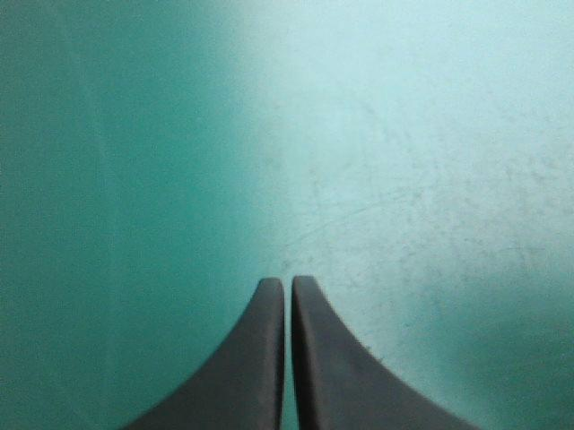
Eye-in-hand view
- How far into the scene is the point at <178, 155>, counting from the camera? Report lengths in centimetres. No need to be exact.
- 35 cm
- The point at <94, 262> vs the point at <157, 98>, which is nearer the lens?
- The point at <94, 262>
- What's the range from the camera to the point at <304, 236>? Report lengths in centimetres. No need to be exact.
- 32 cm
